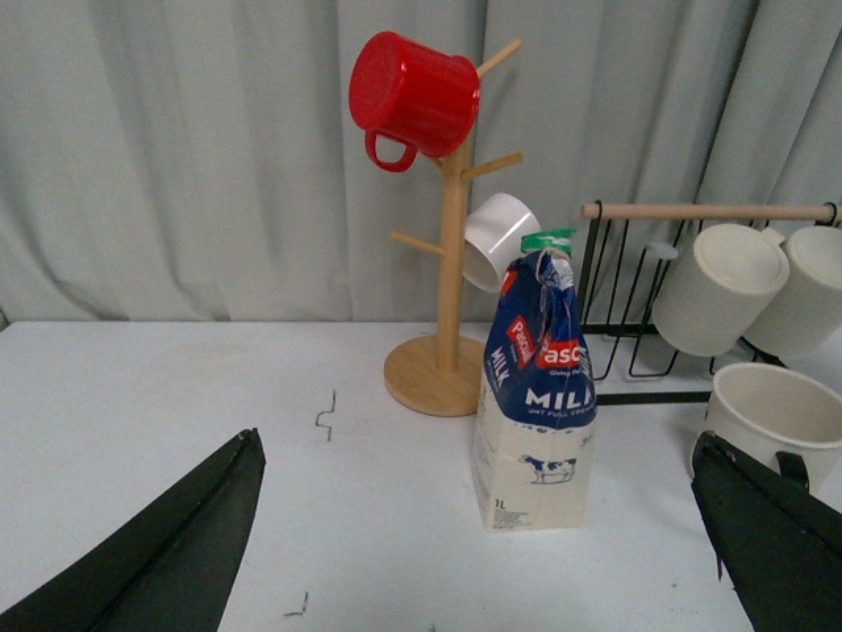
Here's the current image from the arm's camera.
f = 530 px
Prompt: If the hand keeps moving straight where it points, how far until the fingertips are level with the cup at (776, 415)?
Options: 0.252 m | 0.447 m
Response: 0.252 m

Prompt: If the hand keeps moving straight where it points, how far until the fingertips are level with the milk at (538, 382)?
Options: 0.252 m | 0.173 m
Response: 0.173 m

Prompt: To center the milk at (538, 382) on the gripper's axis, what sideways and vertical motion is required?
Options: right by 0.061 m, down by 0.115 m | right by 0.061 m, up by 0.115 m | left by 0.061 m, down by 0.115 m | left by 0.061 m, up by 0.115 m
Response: right by 0.061 m, down by 0.115 m

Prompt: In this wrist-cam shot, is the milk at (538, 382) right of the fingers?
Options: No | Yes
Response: Yes

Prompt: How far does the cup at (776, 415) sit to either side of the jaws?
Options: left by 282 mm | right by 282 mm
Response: right by 282 mm

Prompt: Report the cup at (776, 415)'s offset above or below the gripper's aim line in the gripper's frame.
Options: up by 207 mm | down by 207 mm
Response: down by 207 mm

